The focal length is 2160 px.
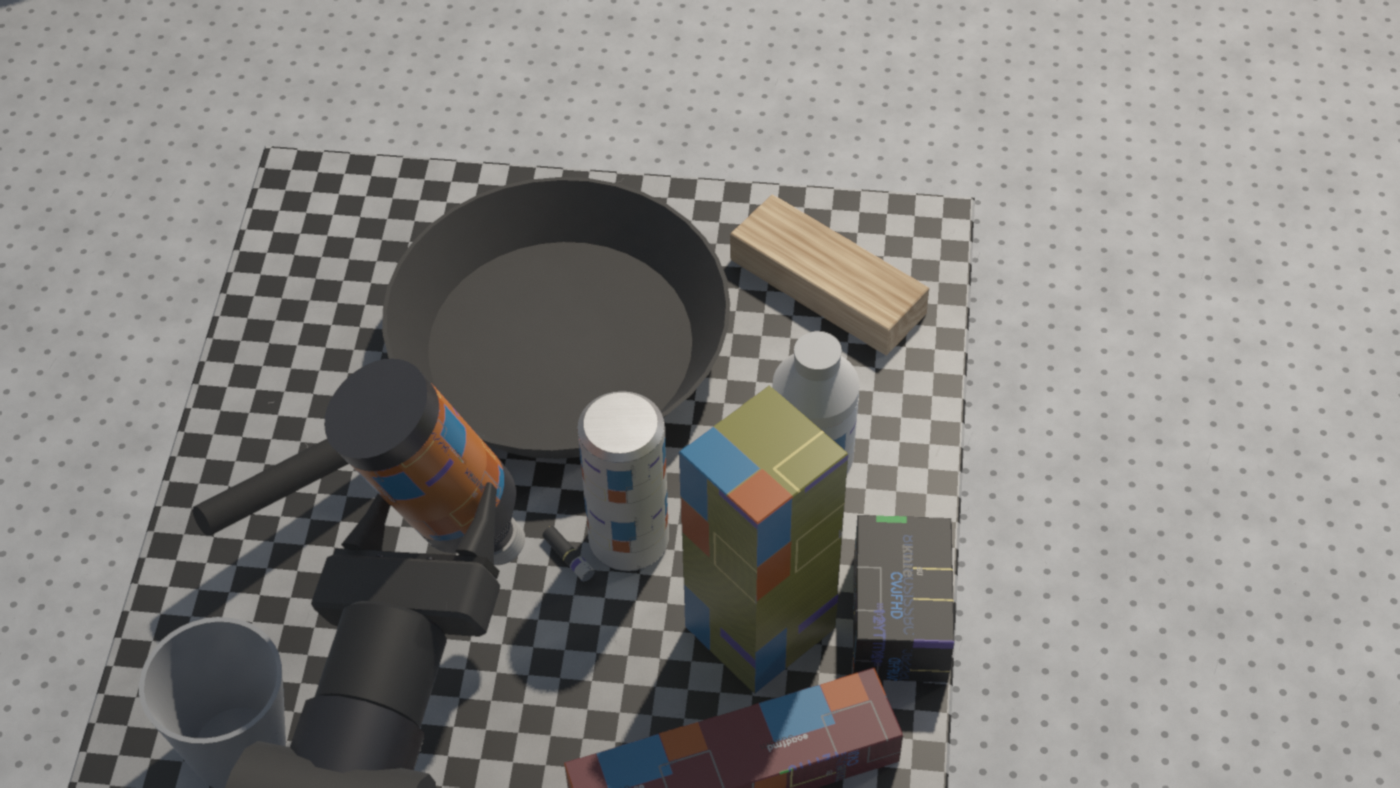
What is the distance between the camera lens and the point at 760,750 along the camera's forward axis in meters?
1.300

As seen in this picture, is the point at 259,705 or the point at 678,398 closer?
the point at 259,705

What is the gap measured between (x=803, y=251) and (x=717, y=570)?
327 millimetres

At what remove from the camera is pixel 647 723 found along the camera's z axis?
1352 millimetres

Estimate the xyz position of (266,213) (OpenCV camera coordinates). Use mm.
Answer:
(-321, -134, 1605)

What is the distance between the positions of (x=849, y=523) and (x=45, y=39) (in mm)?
1576

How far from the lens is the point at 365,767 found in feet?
3.813

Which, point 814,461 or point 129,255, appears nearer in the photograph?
point 814,461

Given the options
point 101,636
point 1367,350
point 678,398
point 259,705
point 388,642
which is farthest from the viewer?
point 1367,350

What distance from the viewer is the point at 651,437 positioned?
1.317 m

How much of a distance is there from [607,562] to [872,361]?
0.813ft

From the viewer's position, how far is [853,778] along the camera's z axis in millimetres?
1328

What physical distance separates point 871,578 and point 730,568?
4.73 inches

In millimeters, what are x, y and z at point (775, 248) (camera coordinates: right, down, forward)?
(54, -103, 1539)

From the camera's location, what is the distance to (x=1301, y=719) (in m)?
2.065

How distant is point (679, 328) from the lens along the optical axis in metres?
1.531

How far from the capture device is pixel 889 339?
1506 millimetres
